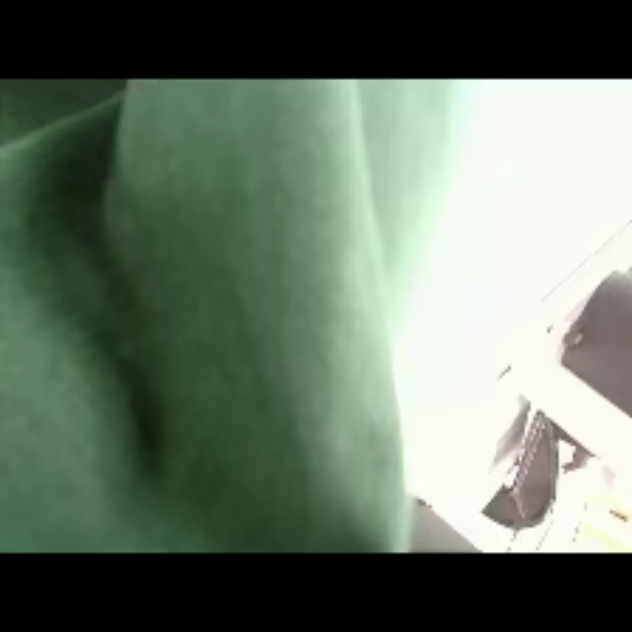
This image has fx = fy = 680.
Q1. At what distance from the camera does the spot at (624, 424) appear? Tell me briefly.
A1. Looks like 43 centimetres.

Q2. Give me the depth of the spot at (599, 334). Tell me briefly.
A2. Looks like 49 centimetres.

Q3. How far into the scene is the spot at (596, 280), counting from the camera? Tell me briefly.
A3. I'd say 50 centimetres.

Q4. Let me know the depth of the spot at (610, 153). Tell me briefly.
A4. 44 centimetres or so.

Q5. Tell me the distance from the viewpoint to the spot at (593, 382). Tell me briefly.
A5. Maybe 48 centimetres.

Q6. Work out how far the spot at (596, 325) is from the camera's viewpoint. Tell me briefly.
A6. Roughly 49 centimetres.

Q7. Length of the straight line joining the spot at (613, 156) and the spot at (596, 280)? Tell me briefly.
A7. I get 10 centimetres.

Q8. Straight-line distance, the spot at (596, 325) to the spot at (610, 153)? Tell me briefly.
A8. Roughly 13 centimetres in a straight line.

